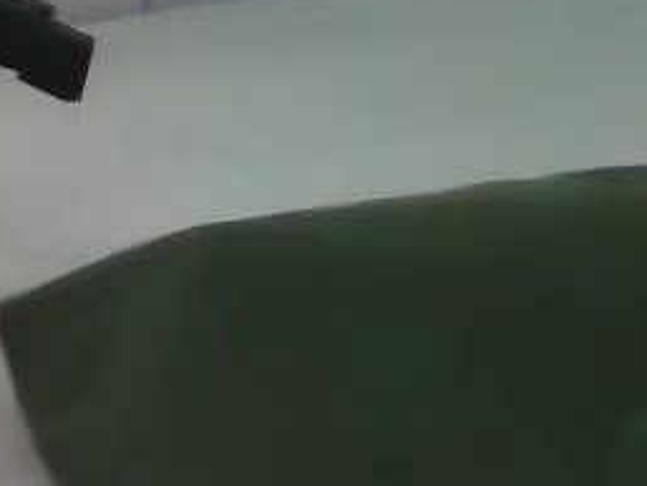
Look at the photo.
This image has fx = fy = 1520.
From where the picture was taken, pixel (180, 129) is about 27.4 in away.
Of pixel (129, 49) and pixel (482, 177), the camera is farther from pixel (129, 49).
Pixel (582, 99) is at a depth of 26.8 in.
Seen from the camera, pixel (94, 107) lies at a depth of 29.6 in.
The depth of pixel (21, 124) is 28.8 in.
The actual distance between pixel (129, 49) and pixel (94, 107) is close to 5.1 in.
